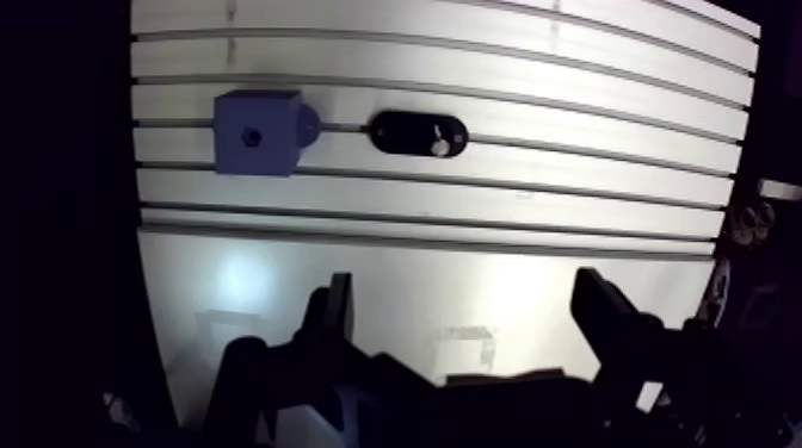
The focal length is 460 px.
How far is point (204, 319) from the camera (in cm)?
55.2
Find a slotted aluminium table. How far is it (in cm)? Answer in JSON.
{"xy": [538, 191], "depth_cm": 51.6}
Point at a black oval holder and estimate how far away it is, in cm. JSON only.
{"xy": [415, 132], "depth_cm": 47.1}
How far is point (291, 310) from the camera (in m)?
0.551
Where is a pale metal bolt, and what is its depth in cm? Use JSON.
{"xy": [439, 144], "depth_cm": 43.4}
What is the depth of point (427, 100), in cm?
47.0
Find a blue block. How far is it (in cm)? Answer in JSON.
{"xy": [255, 130], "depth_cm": 41.4}
